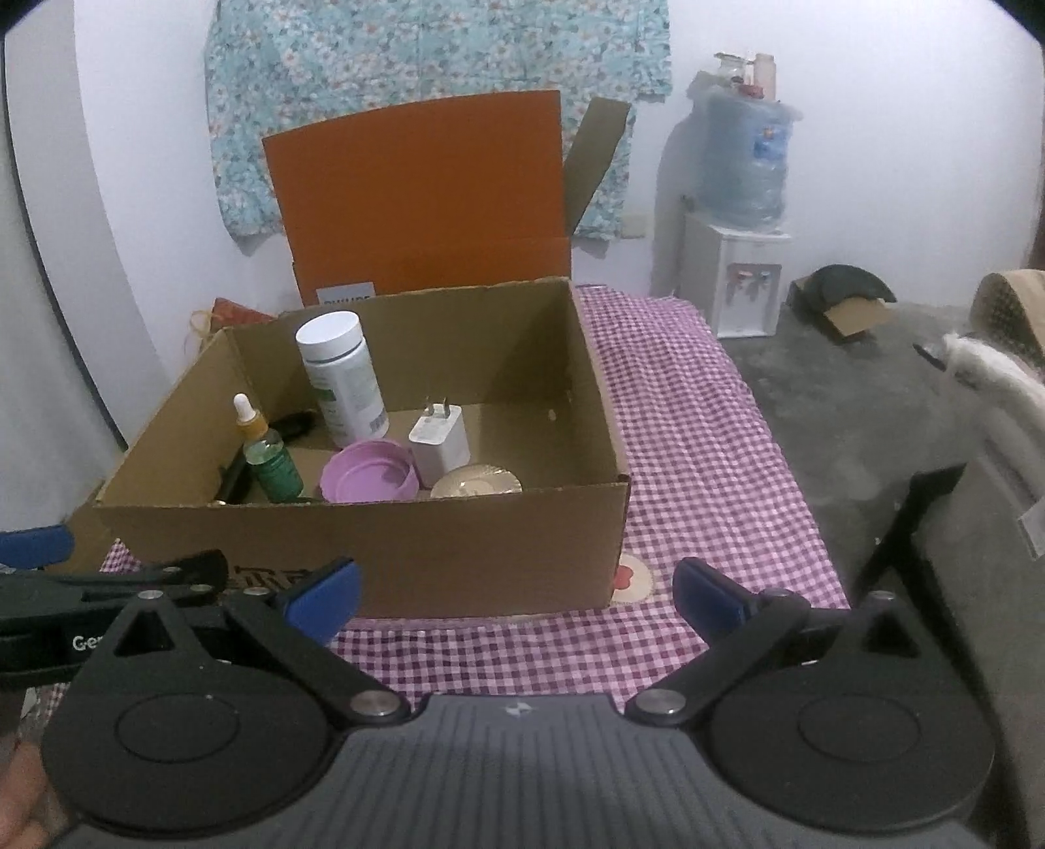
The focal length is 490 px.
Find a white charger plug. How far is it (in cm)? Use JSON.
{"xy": [439, 439], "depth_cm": 30.3}
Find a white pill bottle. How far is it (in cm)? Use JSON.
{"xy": [341, 387], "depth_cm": 31.2}
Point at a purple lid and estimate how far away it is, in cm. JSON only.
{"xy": [369, 480], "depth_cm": 32.5}
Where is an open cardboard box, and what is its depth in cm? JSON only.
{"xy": [392, 542], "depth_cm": 21.3}
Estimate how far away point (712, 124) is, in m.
1.170
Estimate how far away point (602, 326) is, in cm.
48.6
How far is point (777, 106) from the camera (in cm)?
107.0
